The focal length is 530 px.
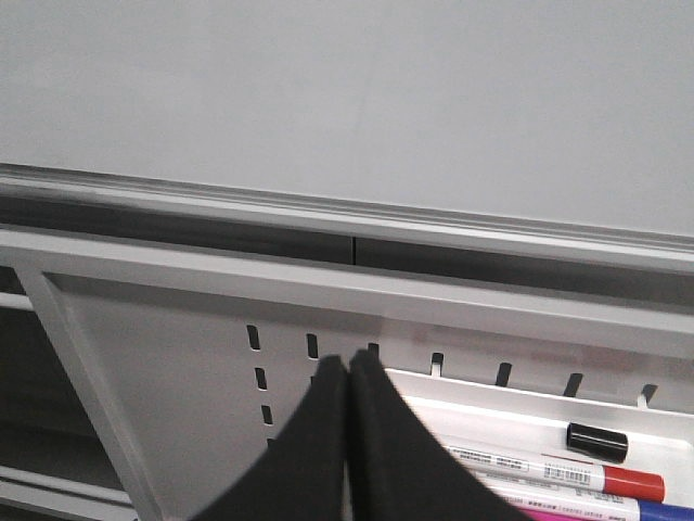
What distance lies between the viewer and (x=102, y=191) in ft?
0.951

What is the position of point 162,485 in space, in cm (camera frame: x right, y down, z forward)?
(-17.8, 22.2, 50.3)

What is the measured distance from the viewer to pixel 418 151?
0.244 metres

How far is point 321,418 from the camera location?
8.5 cm

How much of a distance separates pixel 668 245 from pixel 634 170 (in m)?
0.046

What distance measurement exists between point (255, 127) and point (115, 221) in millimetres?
115

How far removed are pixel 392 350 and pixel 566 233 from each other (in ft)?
0.439

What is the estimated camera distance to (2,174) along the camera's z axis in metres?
0.298

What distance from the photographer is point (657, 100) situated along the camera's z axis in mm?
211

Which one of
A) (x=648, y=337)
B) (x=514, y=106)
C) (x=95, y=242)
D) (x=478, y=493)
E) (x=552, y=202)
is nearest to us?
(x=478, y=493)

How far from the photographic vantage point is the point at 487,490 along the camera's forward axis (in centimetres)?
6.7

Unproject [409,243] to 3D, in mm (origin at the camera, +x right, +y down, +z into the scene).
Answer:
(30, -3, 275)

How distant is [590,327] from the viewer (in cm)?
28.2

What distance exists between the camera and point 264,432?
42.0 cm

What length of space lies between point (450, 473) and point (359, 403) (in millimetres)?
24

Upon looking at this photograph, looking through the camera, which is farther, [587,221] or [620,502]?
[620,502]

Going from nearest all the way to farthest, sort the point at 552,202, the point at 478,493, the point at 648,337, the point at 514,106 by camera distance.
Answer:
the point at 478,493, the point at 514,106, the point at 552,202, the point at 648,337

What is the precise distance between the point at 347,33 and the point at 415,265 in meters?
0.124

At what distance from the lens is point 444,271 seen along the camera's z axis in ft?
0.939

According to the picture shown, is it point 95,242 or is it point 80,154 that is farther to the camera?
point 95,242

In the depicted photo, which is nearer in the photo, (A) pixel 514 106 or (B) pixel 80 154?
(A) pixel 514 106

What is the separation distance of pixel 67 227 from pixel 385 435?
0.993 ft

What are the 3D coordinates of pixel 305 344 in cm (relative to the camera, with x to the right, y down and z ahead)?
(-3.0, 6.2, 34.8)
